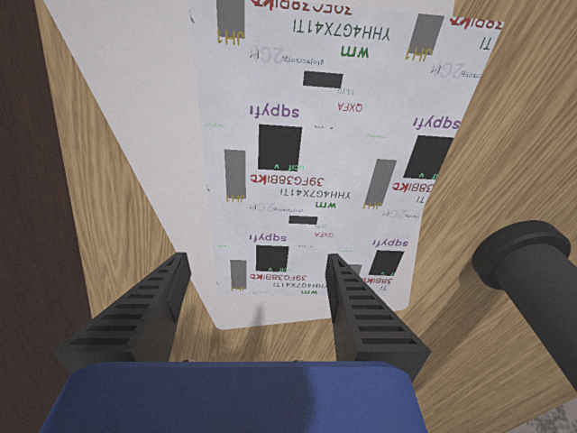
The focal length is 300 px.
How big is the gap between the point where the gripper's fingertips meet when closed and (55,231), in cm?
160.5

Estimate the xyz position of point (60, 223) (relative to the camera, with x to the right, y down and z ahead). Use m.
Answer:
(-1.018, 0.030, 1.345)

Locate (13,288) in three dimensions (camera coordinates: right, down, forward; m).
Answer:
(-1.466, 0.382, 1.601)

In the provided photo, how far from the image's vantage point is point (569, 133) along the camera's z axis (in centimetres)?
25.5

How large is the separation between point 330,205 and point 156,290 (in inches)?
7.78

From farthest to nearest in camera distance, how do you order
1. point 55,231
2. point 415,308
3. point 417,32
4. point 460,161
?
point 55,231 > point 415,308 > point 460,161 > point 417,32

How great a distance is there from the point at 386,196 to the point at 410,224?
48 mm

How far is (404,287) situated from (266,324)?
0.188m

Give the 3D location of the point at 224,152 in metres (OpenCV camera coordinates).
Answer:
(-0.054, -0.055, 0.256)

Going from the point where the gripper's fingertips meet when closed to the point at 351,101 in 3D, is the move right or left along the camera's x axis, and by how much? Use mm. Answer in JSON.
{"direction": "right", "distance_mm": 64}

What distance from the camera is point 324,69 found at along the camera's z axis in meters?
0.218

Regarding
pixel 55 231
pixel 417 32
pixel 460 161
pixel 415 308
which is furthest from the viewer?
pixel 55 231

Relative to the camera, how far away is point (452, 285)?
0.375m

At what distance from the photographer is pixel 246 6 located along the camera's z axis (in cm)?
19.5

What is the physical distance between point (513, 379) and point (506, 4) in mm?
609

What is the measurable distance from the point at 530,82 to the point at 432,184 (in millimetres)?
102

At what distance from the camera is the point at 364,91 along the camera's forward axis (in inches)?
9.00

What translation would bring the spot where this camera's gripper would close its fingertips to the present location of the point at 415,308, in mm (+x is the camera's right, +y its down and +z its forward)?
(185, 97, 244)

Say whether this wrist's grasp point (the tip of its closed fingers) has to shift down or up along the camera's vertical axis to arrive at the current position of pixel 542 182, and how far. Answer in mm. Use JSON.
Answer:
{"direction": "up", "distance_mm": 57}

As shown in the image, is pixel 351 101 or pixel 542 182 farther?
pixel 542 182

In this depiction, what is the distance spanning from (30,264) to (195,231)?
1.698m

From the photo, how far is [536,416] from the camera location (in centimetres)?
65.3

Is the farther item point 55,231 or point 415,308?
point 55,231

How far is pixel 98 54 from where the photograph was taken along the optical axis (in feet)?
0.687

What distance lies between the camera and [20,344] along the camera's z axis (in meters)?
1.929

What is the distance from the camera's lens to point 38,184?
1.222 m
